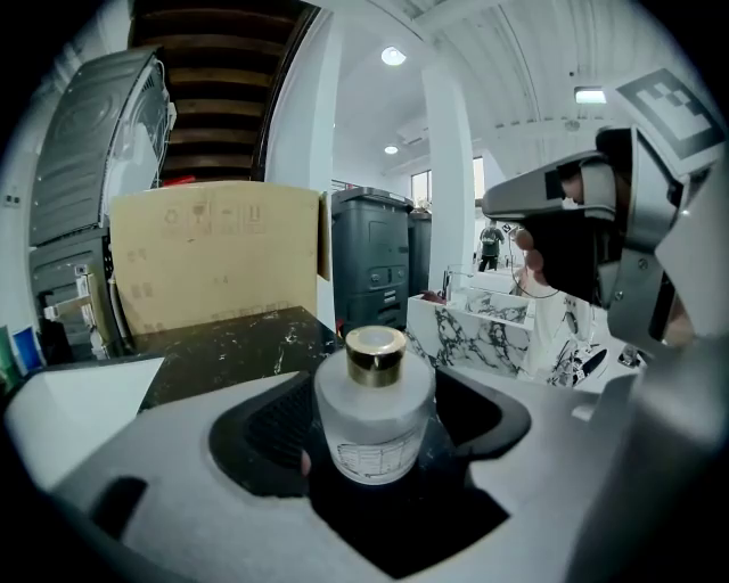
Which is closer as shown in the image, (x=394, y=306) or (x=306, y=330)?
(x=306, y=330)

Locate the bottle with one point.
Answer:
[374, 412]

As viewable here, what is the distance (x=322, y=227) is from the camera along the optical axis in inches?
18.06

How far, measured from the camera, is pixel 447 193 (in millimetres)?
962

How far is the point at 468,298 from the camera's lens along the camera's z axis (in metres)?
0.855

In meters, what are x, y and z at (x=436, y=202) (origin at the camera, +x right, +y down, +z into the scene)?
(0.461, -0.586, 1.034)

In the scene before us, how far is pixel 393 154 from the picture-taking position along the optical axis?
5.577m

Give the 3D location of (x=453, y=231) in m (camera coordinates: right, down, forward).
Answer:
(0.541, -0.363, 0.986)

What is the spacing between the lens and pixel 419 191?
6355 mm

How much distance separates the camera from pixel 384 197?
0.867m

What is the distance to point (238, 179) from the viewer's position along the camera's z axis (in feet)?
4.576

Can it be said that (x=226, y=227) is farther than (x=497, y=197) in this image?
Yes

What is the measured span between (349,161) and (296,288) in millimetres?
6618

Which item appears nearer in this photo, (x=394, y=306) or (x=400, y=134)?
(x=394, y=306)

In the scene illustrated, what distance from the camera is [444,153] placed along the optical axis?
899 mm

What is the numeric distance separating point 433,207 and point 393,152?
6.197 metres

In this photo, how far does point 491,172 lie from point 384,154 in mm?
3862

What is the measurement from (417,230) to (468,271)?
559 millimetres
